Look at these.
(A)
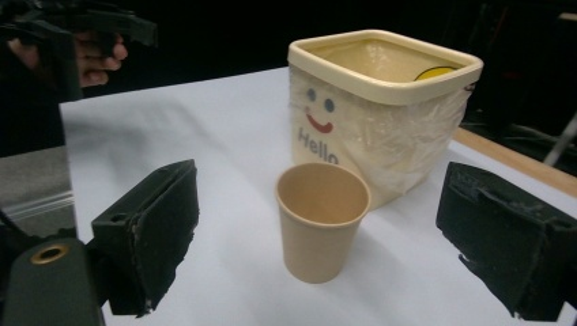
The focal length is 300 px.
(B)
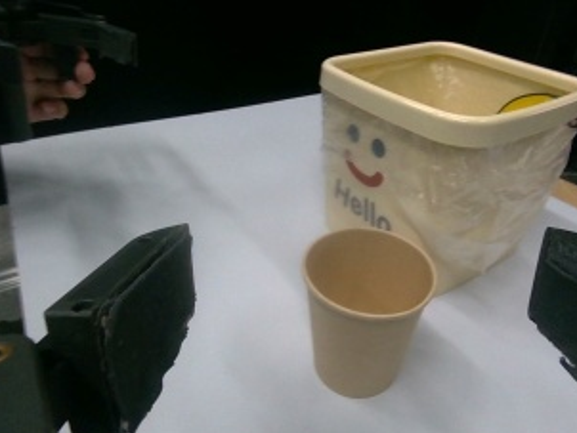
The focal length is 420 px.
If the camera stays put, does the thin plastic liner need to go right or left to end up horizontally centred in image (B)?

left

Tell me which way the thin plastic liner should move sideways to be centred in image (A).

left

